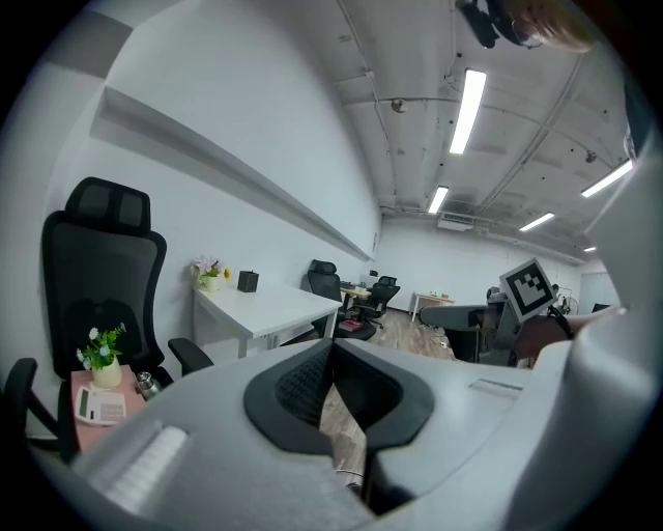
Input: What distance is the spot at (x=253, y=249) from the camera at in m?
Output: About 1.05 meters
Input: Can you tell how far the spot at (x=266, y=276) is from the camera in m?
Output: About 1.22 meters
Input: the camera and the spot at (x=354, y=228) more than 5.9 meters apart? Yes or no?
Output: No
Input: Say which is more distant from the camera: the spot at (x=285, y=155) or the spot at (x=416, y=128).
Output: The spot at (x=416, y=128)
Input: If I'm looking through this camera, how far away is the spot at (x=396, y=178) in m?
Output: About 3.21 meters
